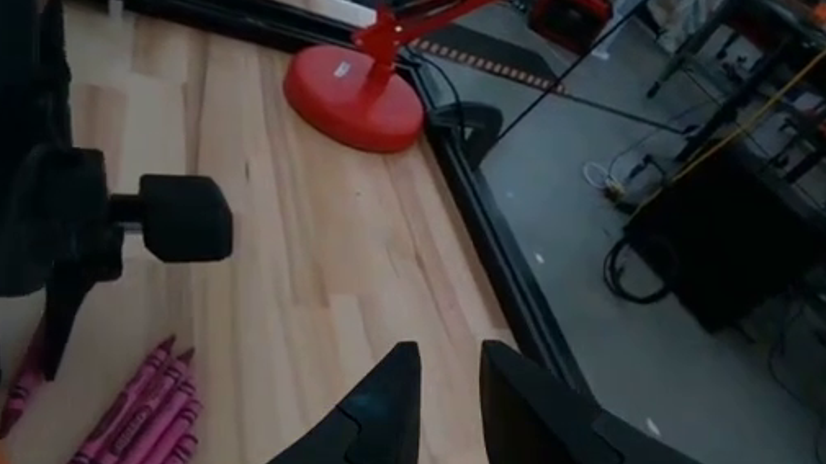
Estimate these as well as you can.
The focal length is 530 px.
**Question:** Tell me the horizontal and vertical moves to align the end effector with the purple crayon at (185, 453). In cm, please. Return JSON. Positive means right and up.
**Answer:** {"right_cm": -12, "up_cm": -12}

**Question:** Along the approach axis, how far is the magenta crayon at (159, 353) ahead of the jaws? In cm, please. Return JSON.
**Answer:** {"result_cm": 16}

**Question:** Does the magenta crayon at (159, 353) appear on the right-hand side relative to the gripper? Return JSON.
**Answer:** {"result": false}

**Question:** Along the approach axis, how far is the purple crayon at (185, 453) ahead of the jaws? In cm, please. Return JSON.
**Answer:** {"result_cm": 12}

